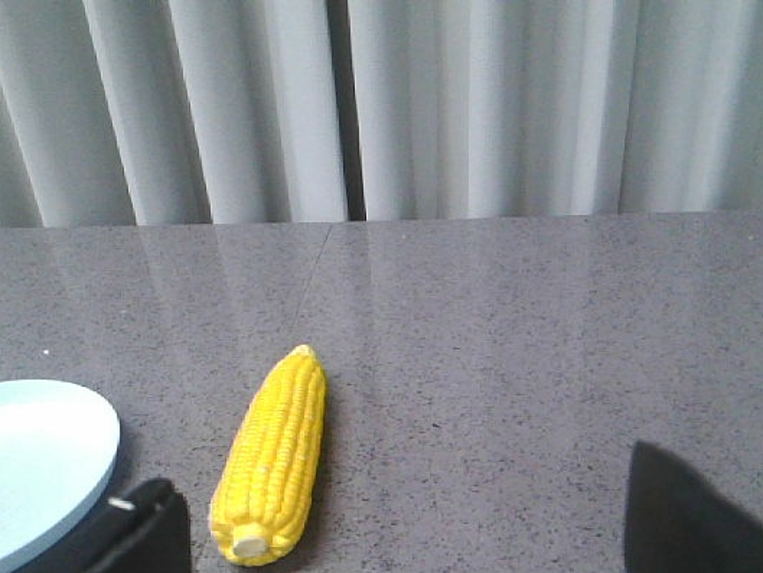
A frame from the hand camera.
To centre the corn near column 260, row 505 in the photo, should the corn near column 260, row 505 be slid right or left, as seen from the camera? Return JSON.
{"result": "right"}
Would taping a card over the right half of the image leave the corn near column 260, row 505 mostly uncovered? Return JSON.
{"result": "yes"}
